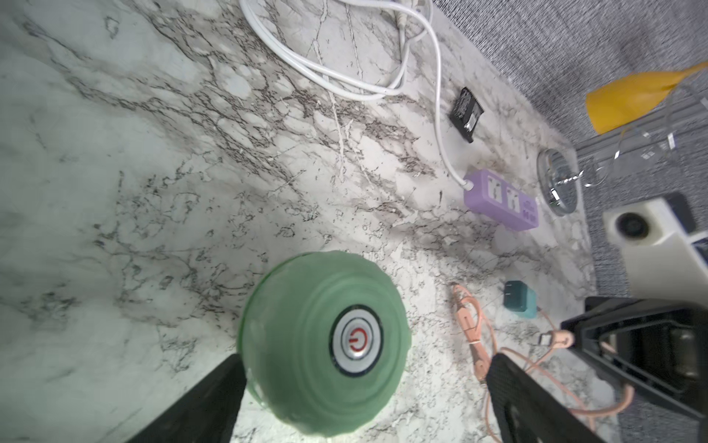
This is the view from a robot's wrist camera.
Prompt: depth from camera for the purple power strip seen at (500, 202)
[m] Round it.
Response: 0.36 m.

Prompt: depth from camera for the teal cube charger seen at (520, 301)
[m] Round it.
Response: 0.35 m.

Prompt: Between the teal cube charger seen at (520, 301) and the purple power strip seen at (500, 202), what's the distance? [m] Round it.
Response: 0.14 m.

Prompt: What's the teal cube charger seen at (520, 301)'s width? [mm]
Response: 47 mm.

